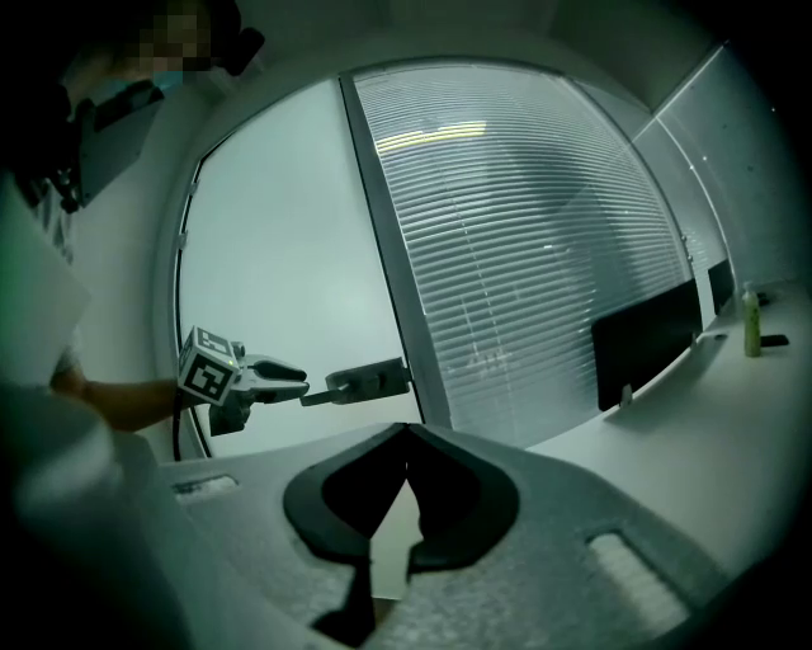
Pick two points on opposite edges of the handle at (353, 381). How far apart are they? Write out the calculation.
Actual span ≈ 6.6 cm
Endpoints: (351, 369), (358, 401)
Span in pixels = √((358 − 351)² + (401 − 369)²) = 33 px
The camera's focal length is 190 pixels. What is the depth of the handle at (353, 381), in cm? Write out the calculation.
Depth = focal length × actual span / span in pixels = 190 × 6.6 / 33 = 38.0 cm
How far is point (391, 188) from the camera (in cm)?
42.5
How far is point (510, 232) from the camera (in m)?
0.40
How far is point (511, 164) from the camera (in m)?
0.41
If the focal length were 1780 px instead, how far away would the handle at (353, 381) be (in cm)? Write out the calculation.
Depth = focal length × actual span / span in pixels = 1780 × 6.6 / 33 = 356.0 cm
